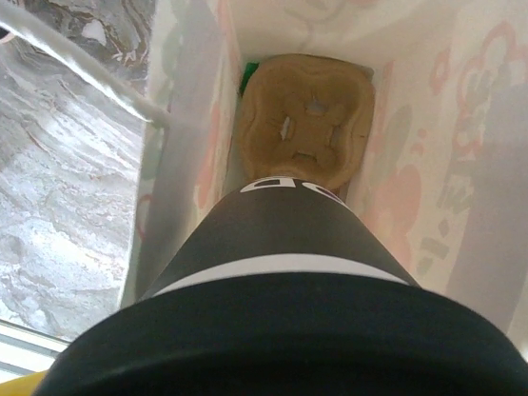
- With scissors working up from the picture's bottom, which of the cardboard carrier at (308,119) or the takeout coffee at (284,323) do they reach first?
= the takeout coffee
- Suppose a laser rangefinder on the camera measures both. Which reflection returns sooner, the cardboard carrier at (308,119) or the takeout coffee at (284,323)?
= the takeout coffee
